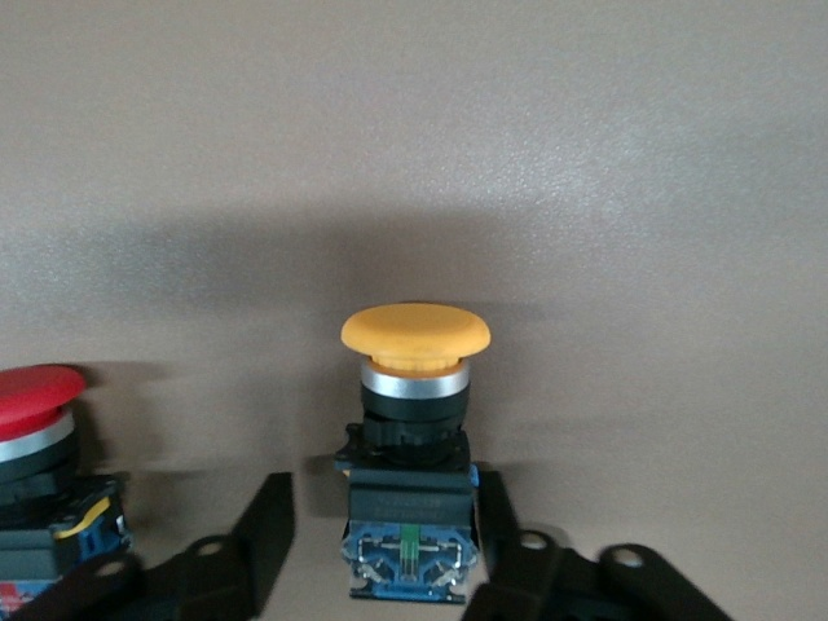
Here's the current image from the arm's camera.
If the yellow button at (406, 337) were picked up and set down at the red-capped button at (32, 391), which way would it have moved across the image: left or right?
left
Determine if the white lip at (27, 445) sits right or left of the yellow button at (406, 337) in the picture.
left
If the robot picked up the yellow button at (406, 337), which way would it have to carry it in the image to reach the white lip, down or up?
down
